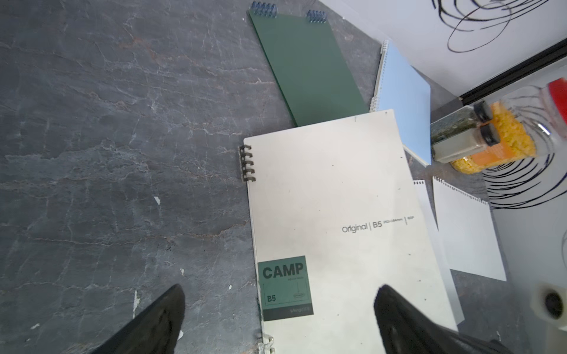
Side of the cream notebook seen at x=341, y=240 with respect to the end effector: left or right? Right, as far as I can tell.
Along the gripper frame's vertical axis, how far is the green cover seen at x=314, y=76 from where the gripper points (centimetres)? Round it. Should be 8 cm up.
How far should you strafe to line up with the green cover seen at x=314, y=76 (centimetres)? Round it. Maybe 6 cm right.
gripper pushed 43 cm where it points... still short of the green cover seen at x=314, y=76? No.
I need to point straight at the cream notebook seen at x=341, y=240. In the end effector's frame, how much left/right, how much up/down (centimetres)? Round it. Go 7 cm right and 7 cm down.
